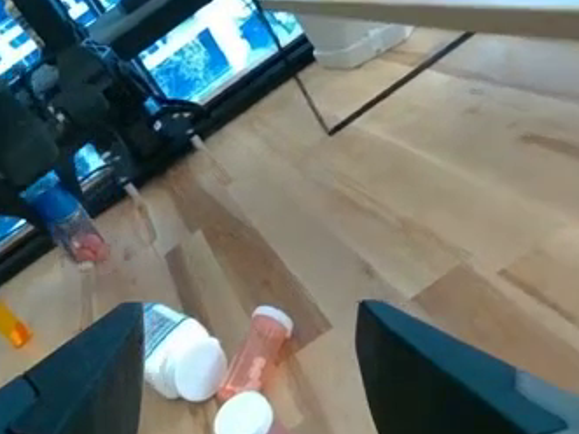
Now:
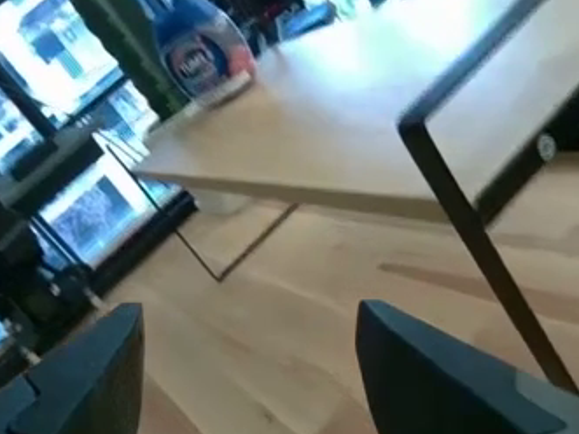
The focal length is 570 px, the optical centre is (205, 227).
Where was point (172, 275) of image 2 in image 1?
[279, 124]
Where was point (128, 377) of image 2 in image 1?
on the gripper
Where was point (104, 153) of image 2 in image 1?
out of view
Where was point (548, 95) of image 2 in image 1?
out of view
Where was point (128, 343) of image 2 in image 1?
on the gripper
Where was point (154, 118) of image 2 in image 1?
out of view
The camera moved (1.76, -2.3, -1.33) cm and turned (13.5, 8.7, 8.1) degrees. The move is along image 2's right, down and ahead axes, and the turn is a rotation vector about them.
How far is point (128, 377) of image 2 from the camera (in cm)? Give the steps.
Same point in image 1: it moves with the camera, so can't triangulate
Estimated depth ~ 8.8 cm
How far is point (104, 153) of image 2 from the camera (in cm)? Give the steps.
Same point in image 1: out of view, so can't triangulate
Estimated depth ~ 115.5 cm
